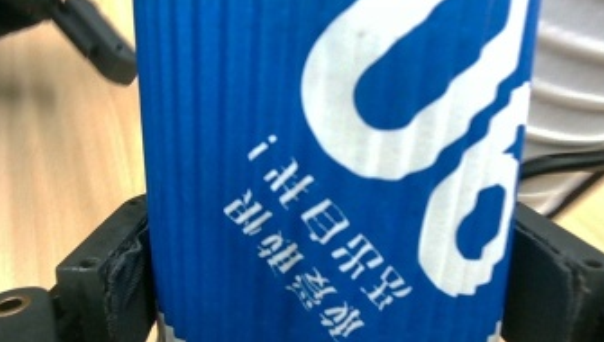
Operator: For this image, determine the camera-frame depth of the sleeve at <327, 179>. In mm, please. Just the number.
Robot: 51
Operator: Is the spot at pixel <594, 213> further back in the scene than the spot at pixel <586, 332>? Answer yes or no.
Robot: Yes.
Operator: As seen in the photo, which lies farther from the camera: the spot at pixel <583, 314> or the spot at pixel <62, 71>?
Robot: spot at pixel <62, 71>
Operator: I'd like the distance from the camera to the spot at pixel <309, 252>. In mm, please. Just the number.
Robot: 53
